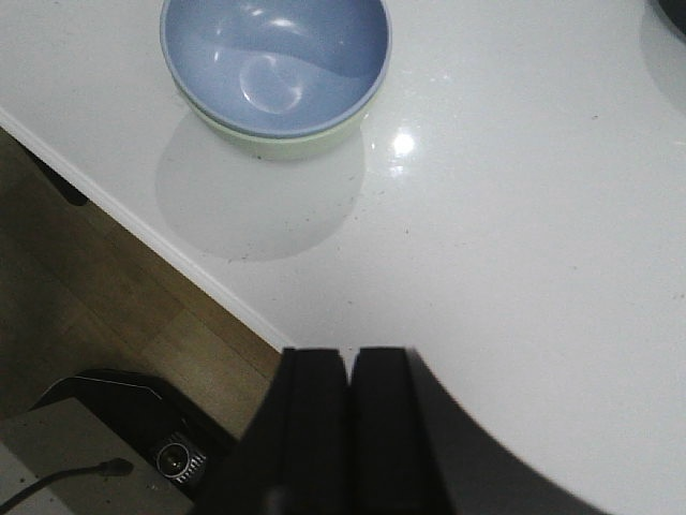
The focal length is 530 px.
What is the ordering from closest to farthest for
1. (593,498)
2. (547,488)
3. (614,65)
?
(547,488) < (593,498) < (614,65)

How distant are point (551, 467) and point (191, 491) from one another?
0.740 m

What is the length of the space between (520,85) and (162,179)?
266 millimetres

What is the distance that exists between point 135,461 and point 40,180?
29.84 inches

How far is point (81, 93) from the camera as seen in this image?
14.81 inches

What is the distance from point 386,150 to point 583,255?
0.483ft

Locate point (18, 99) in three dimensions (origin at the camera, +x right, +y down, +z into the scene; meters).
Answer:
(-0.224, -0.102, 0.373)

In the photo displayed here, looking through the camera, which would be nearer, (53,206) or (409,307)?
(409,307)

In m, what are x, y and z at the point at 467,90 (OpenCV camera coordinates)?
(0.094, -0.113, 0.390)

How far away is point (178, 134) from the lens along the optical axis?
1.204 ft

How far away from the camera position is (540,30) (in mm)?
413

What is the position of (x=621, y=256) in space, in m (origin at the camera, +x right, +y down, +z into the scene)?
(0.183, 0.008, 0.346)

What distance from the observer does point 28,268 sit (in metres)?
1.179

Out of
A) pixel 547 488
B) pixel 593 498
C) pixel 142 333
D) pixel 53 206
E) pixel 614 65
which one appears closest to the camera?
pixel 547 488

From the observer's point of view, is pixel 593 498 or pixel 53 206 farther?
pixel 53 206

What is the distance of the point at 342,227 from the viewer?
346mm

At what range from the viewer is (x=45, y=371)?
3.613 feet

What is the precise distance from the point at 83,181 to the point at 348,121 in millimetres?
184

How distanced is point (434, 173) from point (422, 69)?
0.288 ft

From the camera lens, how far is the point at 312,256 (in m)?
0.338

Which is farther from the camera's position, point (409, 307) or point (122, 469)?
point (122, 469)

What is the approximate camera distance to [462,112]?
1.255 ft

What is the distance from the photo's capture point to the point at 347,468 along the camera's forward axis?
0.079 m
